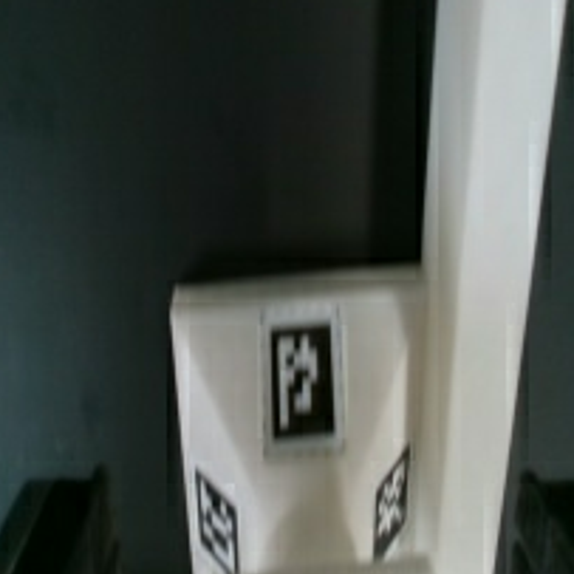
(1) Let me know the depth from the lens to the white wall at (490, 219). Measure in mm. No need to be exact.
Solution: 118 millimetres
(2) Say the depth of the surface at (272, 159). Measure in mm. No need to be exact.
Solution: 143 millimetres
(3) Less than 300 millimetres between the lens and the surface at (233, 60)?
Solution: yes
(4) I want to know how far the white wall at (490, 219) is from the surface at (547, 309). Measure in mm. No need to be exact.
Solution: 62 millimetres
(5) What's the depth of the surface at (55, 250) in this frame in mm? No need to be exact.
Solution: 146 millimetres
